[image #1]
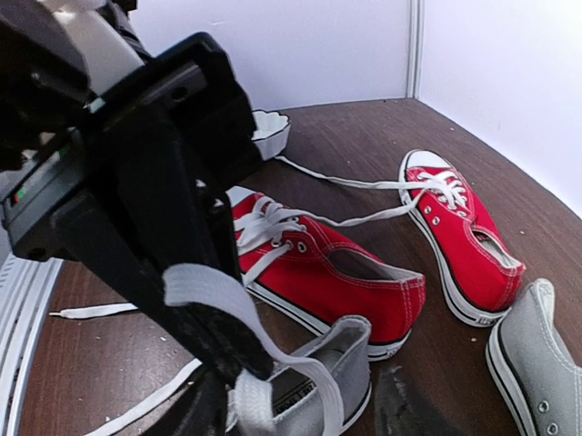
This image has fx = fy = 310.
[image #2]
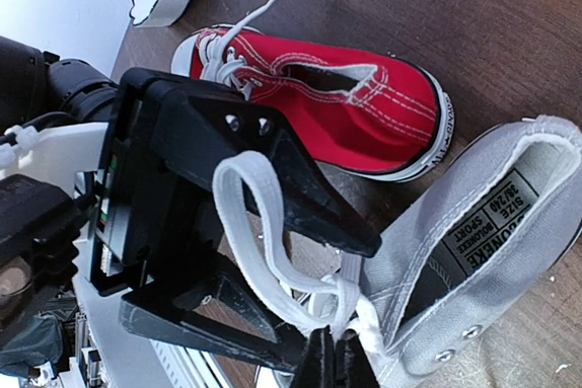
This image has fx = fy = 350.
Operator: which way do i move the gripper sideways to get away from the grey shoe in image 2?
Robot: left
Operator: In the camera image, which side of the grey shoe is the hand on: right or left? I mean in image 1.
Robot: left
